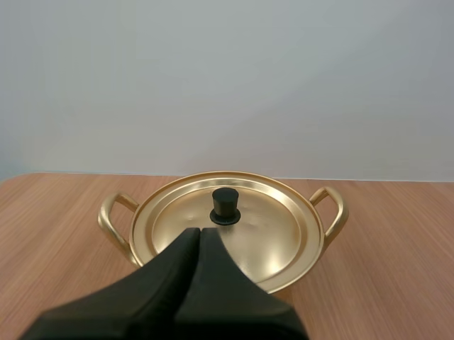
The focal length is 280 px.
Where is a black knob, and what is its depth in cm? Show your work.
Position in the image: (225, 205)
Edge pixels: (225, 188), (225, 225)
Apparent size = 225 − 188 = 37 px
True size ≈ 3.2 cm
Depth = focal length × true size ÷ apparent size = 280 × 3.2 ÷ 37 = 24.2 cm
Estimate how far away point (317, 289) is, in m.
0.268
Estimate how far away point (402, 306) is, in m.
0.253
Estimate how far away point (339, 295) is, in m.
0.263
